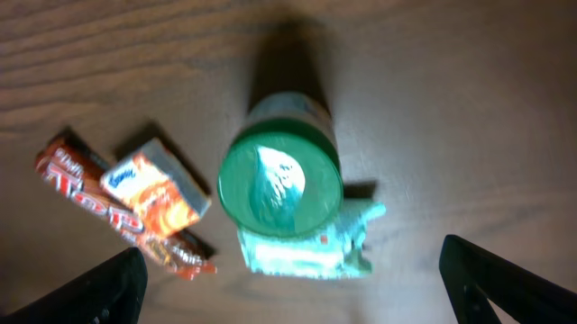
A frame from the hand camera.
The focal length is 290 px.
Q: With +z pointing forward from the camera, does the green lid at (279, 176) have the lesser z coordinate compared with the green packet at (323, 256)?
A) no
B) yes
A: B
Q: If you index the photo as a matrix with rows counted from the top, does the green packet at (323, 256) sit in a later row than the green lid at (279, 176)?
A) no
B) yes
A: B
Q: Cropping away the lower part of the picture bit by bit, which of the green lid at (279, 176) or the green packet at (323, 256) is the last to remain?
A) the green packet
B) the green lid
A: B
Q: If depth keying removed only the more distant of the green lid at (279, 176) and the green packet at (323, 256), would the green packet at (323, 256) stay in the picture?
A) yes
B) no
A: B
